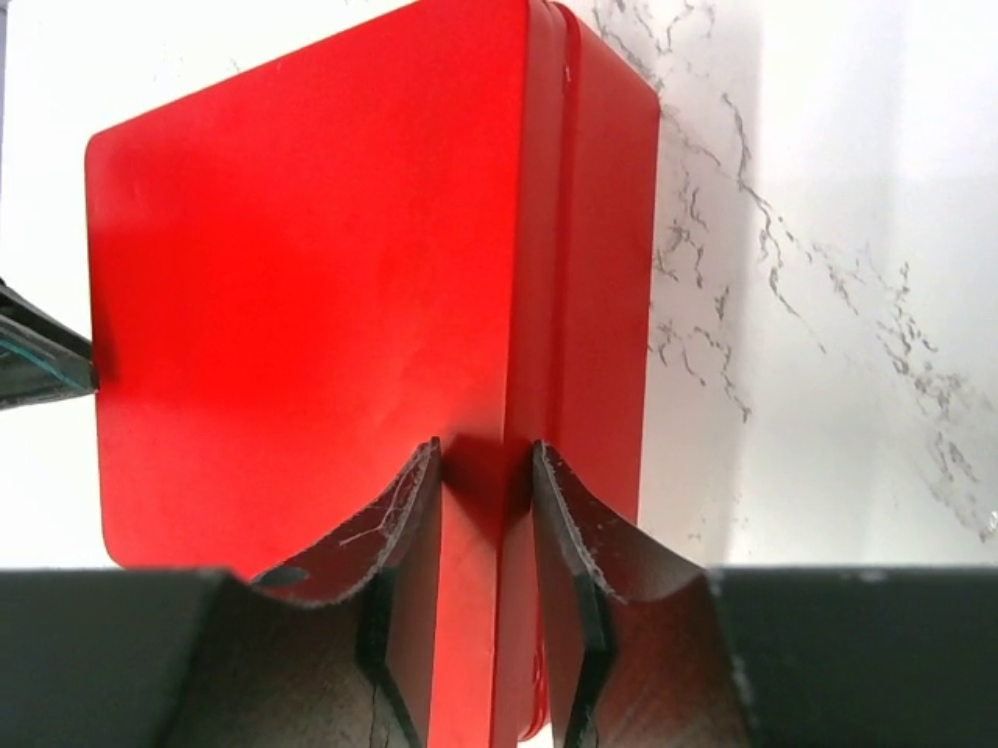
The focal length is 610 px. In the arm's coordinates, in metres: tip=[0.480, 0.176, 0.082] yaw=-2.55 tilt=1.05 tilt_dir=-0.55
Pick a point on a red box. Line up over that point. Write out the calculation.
Red box: pixel (368, 248)
Going straight down, the gripper lands at: (488, 460)
Gap right in the picture: about -0.036 m
Gap up in the picture: about 0.057 m
Picture right, in the arm's axes = (cos(yaw), sin(yaw)) = (cos(-2.55), sin(-2.55)) = (-0.830, -0.558)
Picture up, in the arm's axes = (-sin(yaw), cos(yaw)) = (0.558, -0.830)
Move = gap right * picture right + gap up * picture up = -0.036 * (-0.830, -0.558) + 0.057 * (0.558, -0.830) = (0.062, -0.027) m
New position = tip + move = (0.480, 0.176) + (0.062, -0.027) = (0.542, 0.149) m
Length of the move = sqrt(0.062^2 + (-0.027)^2) = 0.068 m
Lined up before the move (within 0.02 m)? 0.068 >= 0.02, so no
